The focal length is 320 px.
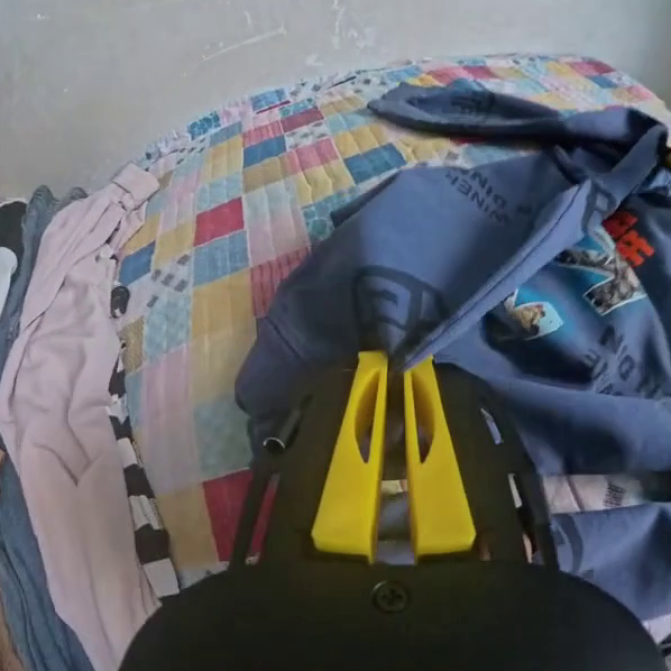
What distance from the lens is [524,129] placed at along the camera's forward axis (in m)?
0.300

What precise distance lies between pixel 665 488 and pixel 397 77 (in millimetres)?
723

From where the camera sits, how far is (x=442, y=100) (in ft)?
1.269

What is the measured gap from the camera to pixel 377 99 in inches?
18.36

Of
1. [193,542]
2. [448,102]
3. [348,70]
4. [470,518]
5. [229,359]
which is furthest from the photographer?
[348,70]

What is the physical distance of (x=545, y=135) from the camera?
0.947 ft

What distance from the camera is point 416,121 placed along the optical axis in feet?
1.252

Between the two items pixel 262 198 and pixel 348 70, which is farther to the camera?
pixel 348 70

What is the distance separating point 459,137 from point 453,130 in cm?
1.4

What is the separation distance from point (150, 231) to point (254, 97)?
0.356 metres

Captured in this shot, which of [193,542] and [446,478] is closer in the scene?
[446,478]

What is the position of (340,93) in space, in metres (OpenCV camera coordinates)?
(-0.012, -0.461, 0.509)

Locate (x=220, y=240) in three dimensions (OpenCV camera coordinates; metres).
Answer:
(-0.145, -0.116, 0.377)

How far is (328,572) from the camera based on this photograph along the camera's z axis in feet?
0.162

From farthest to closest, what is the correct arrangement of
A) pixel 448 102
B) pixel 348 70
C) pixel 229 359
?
1. pixel 348 70
2. pixel 448 102
3. pixel 229 359

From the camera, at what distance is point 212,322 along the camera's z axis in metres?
0.317

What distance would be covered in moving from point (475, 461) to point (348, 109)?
0.575 meters

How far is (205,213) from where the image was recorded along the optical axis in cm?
41.7

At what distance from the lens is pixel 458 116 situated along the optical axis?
14.57 inches

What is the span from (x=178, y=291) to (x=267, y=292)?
125 millimetres

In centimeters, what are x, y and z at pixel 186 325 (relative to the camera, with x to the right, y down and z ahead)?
(-16.0, -1.1, 32.6)

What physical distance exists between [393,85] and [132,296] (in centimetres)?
55.6
